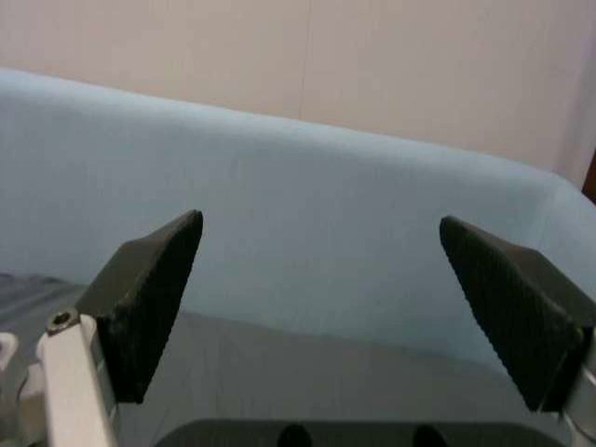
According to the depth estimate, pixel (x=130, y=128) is 16.0 inches from the camera.
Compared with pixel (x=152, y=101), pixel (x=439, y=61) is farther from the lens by 2.8 inches.
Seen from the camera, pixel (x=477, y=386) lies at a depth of 17.9 inches.
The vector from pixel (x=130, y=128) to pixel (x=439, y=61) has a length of 18.7 inches.
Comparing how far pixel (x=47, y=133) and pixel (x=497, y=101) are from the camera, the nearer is pixel (x=47, y=133).
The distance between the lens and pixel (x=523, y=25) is 22.3 inches.
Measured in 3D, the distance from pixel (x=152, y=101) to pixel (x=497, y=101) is 22.2 inches.
